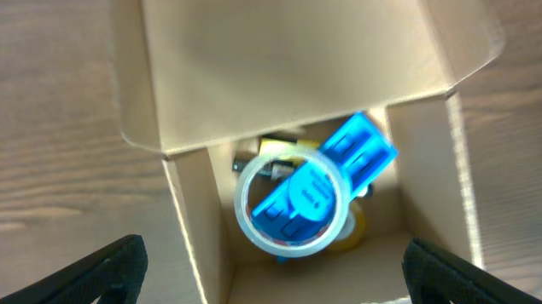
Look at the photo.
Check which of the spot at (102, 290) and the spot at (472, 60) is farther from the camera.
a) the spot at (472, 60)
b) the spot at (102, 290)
a) the spot at (472, 60)
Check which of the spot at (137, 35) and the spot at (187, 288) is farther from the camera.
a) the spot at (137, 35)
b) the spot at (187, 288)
b) the spot at (187, 288)
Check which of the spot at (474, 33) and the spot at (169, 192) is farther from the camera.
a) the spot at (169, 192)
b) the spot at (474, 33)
a) the spot at (169, 192)
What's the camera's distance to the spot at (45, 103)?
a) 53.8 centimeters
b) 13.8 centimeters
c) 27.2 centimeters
c) 27.2 centimeters
